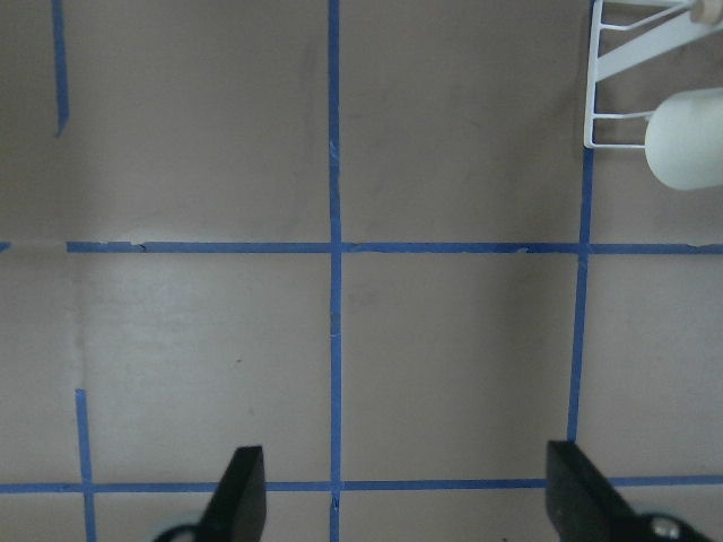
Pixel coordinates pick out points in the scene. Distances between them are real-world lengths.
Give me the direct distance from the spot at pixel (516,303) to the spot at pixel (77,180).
roughly 42.8 cm
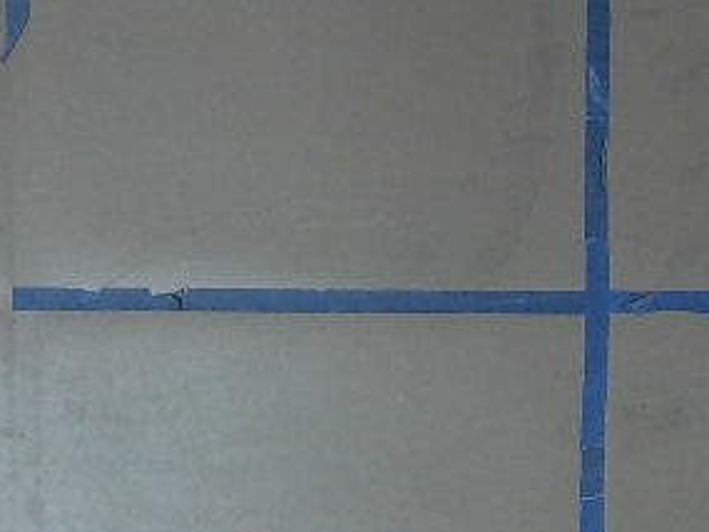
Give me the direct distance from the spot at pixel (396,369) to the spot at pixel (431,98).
roughly 11.6 cm
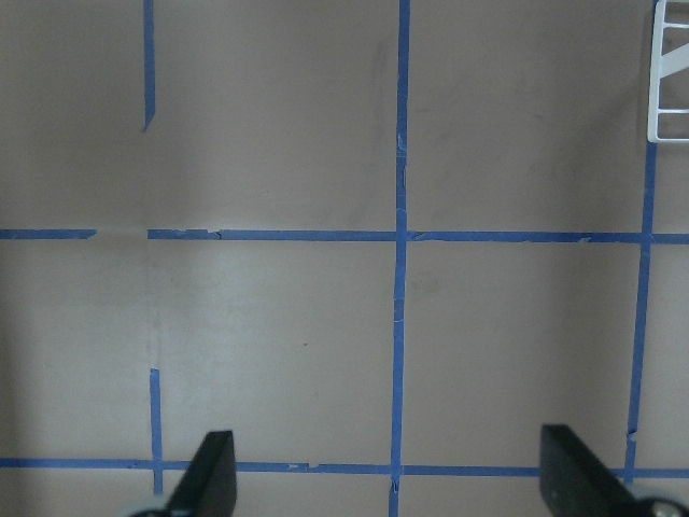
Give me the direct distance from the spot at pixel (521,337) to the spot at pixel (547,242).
roughly 9.7 cm
